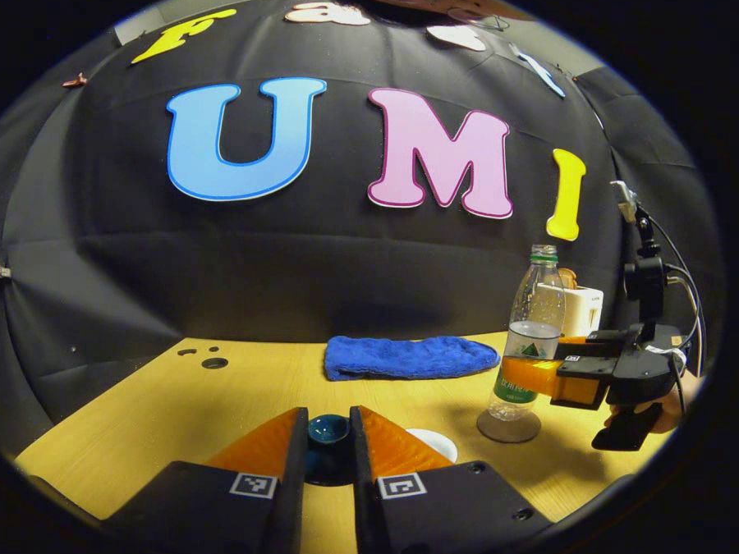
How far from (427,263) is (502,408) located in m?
0.35

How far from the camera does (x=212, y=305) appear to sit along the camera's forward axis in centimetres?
48.6

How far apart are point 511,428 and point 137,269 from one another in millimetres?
753

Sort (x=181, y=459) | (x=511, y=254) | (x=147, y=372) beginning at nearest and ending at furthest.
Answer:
(x=181, y=459) → (x=147, y=372) → (x=511, y=254)

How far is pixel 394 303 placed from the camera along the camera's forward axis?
1.814ft

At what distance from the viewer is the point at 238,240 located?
0.44 meters

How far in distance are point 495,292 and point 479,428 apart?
409 millimetres

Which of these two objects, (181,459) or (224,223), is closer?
(181,459)

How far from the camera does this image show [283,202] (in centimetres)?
43.5

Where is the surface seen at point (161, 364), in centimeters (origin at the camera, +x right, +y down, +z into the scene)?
(-41.1, 20.3, 37.2)

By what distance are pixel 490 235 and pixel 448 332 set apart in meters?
0.28

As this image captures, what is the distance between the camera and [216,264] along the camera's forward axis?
0.45m

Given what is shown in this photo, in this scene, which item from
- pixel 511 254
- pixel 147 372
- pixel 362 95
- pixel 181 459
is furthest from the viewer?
pixel 511 254

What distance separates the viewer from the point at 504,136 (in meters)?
0.48

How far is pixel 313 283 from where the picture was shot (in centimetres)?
50.4

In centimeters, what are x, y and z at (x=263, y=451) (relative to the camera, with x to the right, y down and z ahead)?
(-4.0, 8.4, 7.9)

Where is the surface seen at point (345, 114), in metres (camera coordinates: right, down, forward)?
(-0.030, -0.361, 0.416)

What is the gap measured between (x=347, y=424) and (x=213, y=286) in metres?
0.47

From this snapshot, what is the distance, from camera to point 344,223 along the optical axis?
1.547 feet

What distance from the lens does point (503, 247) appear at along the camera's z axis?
1.827 feet

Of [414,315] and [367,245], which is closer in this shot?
[367,245]

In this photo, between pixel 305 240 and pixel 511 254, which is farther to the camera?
pixel 511 254

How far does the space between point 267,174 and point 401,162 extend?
251mm
